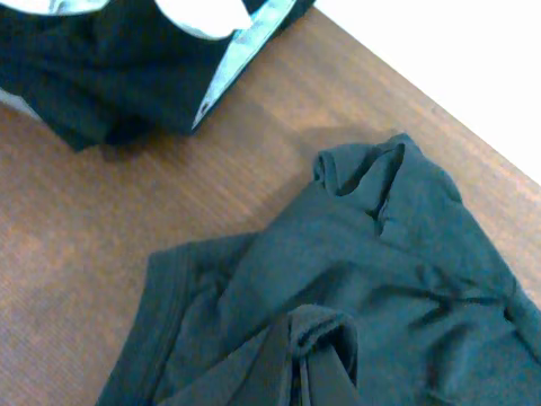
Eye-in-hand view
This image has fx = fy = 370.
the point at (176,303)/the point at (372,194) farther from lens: The point at (372,194)
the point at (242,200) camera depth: 10 in
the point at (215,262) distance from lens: 9 in
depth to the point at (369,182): 10 in
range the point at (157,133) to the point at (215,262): 4 in
